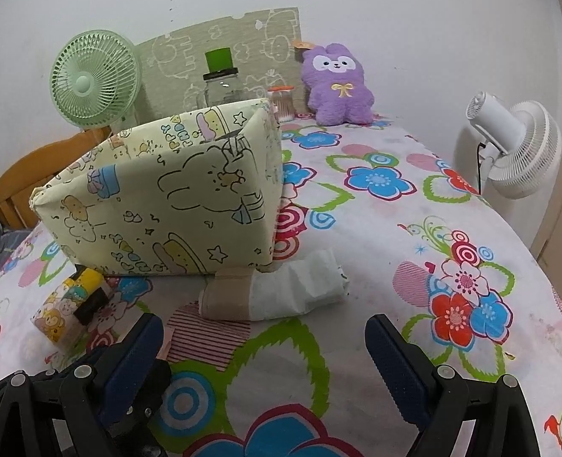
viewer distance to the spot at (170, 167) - 12.9 centimetres
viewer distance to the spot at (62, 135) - 57.6 centimetres
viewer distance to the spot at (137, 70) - 36.7 centimetres
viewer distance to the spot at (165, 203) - 14.5 centimetres
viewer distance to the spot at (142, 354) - 8.1 centimetres
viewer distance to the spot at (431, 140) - 62.6 centimetres
